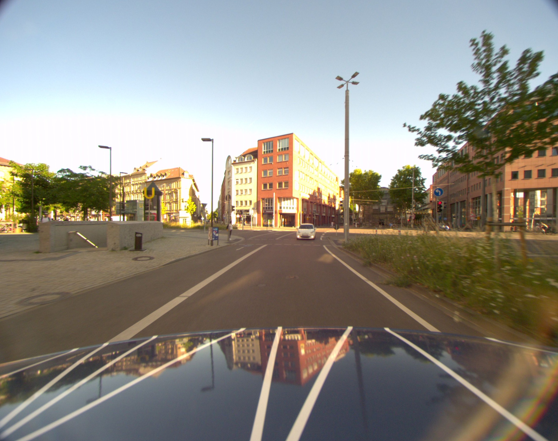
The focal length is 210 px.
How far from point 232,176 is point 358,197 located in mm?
37759

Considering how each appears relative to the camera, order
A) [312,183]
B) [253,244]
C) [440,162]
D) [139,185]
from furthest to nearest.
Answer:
[139,185] > [312,183] > [253,244] > [440,162]

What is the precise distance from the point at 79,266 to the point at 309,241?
13.6 meters

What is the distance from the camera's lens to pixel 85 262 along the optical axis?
26.3 feet

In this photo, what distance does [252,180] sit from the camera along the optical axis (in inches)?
2146

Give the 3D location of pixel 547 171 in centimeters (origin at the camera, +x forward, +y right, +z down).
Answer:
(3056, 3979, -727)

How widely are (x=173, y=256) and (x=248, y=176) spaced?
46.9 m

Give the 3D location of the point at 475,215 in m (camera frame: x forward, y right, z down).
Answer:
(36.66, 34.83, -0.90)

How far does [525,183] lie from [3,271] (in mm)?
53259

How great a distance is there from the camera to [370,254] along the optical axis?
7193 mm

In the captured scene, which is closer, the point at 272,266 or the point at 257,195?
the point at 272,266

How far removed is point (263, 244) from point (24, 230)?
26023mm

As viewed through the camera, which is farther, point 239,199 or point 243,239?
point 239,199

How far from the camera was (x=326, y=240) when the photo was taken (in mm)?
18013

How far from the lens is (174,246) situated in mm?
13361

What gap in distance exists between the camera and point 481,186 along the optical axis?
1597 inches

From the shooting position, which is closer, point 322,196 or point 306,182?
point 306,182

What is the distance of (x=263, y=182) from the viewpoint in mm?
52677

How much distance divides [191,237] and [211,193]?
8169mm

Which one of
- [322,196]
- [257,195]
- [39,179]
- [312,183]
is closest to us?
[39,179]

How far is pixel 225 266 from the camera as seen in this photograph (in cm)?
825

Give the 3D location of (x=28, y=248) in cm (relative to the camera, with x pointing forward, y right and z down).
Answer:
(1101, -1317, 146)

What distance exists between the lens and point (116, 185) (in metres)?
24.1
